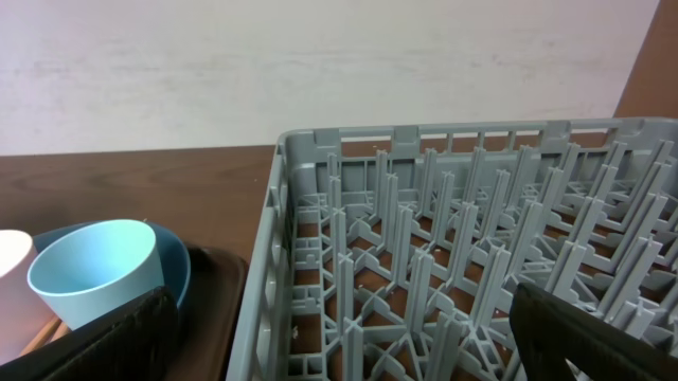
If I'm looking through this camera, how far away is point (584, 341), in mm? about 68mm
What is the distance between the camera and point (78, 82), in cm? about 54.4cm
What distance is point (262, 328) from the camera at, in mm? about 186mm
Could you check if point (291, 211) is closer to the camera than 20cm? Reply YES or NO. NO
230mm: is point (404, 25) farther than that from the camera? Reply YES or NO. YES
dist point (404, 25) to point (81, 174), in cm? about 55.6cm
